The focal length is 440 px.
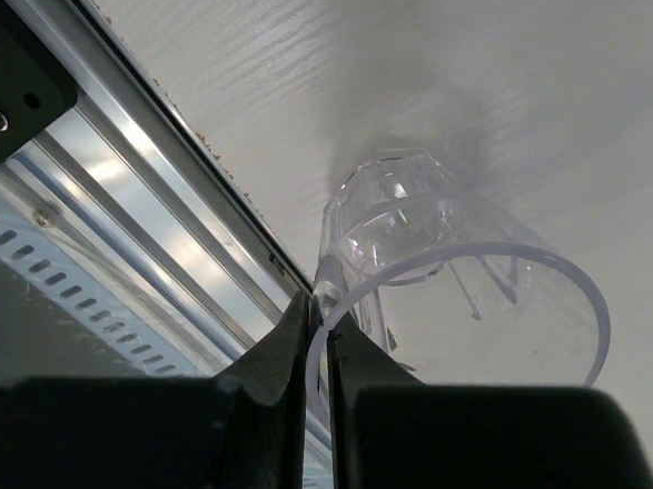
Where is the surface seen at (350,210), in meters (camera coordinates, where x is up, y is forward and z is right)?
(0.015, 0.187, 0.010)

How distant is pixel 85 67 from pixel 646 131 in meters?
0.219

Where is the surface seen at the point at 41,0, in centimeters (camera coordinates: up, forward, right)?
(8.9, 15.6, -10.3)

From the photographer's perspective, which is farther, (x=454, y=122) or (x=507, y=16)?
(x=454, y=122)

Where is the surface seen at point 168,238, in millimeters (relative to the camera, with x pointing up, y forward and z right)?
(3, 220, -80)

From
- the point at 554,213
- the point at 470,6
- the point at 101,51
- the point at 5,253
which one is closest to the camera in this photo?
the point at 470,6

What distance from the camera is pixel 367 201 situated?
184 millimetres

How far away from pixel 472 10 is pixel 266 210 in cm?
11.6

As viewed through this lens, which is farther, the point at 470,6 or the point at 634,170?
the point at 634,170

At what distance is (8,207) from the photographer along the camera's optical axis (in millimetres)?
214

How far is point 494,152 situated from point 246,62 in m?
0.104

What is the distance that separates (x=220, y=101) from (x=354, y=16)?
0.061 metres

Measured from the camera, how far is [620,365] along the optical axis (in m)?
0.247

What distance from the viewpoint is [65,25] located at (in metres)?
0.161

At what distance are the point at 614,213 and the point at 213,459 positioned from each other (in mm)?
209

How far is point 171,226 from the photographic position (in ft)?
0.706

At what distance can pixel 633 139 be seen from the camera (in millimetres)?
168

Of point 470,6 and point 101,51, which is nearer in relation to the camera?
point 470,6

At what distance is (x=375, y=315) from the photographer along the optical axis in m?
0.223

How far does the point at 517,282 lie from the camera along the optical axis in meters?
0.208

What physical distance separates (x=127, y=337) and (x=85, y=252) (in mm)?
66

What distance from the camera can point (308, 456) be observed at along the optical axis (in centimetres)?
8.1

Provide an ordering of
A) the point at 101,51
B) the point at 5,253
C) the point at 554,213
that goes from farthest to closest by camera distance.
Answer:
the point at 5,253, the point at 554,213, the point at 101,51
